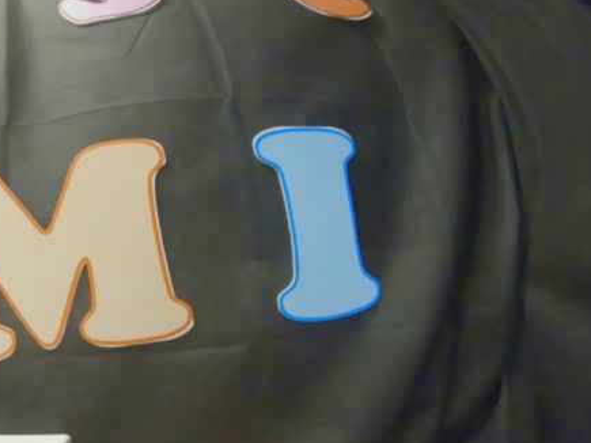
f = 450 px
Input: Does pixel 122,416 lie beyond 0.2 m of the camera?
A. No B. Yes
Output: B.
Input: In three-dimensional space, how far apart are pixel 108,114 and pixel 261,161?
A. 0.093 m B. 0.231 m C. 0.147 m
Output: B.
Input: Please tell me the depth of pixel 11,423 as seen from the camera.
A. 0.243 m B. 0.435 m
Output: B.
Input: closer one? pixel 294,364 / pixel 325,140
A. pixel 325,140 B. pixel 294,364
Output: B.
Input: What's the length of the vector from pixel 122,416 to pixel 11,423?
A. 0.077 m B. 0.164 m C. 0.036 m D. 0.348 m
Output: B.
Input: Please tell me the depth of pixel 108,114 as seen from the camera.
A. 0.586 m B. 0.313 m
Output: A.
